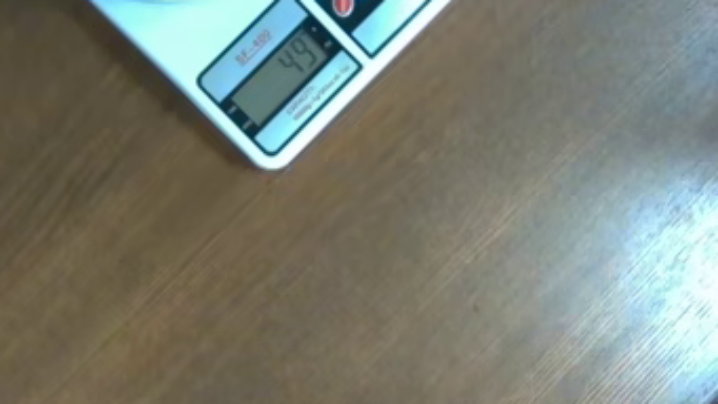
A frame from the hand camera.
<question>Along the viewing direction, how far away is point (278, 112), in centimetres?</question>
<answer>About 34.9 cm.</answer>
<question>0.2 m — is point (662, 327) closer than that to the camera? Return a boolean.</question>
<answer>False</answer>
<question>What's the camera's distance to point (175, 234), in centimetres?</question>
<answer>About 35.0 cm.</answer>
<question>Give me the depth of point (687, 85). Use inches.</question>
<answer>About 15.9 in.</answer>
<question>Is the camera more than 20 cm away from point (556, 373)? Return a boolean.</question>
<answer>True</answer>
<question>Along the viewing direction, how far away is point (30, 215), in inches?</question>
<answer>About 13.4 in.</answer>
